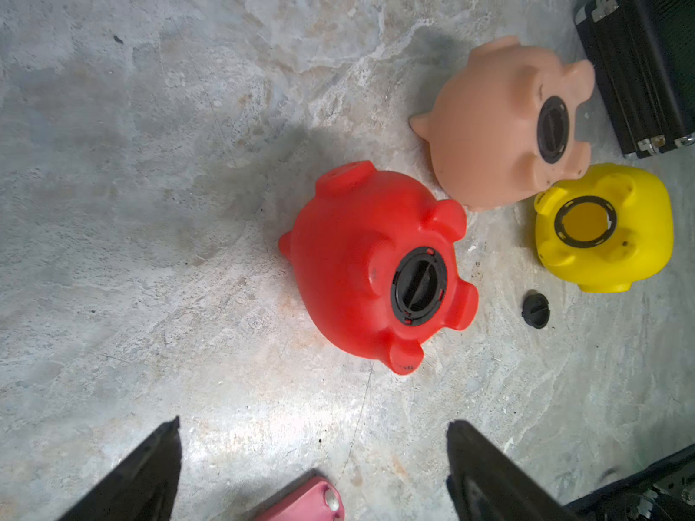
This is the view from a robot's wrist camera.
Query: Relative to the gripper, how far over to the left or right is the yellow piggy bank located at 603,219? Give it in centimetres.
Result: 27.0 cm right
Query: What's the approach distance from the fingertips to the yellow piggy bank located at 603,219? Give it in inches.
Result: 7.7 in
